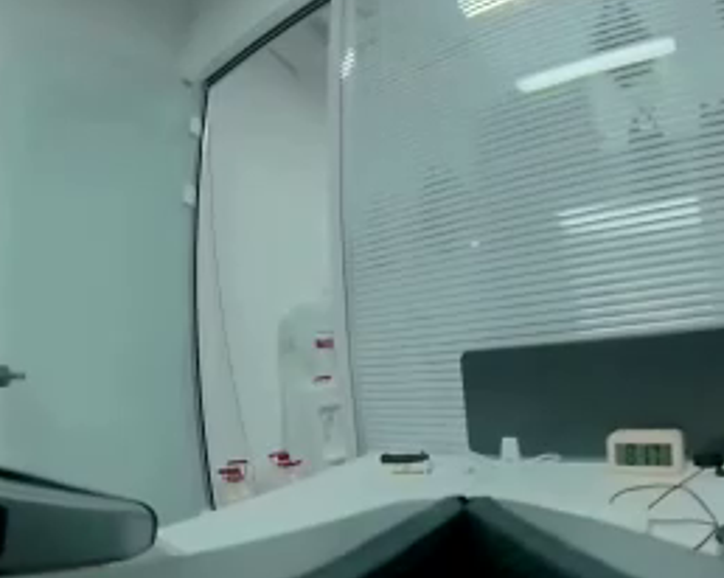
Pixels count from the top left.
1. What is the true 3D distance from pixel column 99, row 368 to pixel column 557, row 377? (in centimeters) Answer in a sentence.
A string stretched from pixel column 99, row 368 to pixel column 557, row 377 would measure 164.6 centimeters.
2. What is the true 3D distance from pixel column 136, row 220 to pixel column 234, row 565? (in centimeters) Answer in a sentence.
A string stretched from pixel column 136, row 220 to pixel column 234, row 565 would measure 196.0 centimeters.
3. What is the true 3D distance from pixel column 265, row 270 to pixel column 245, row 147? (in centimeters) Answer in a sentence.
A string stretched from pixel column 265, row 270 to pixel column 245, row 147 would measure 74.3 centimeters.
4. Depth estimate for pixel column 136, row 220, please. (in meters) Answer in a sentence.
From the viewpoint of this photo, pixel column 136, row 220 is 1.764 meters away.
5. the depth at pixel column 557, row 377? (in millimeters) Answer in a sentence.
Pixel column 557, row 377 sits 777 millimeters from the camera.
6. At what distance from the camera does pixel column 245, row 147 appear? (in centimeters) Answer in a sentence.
In camera coordinates, pixel column 245, row 147 has a depth of 250.2 centimeters.
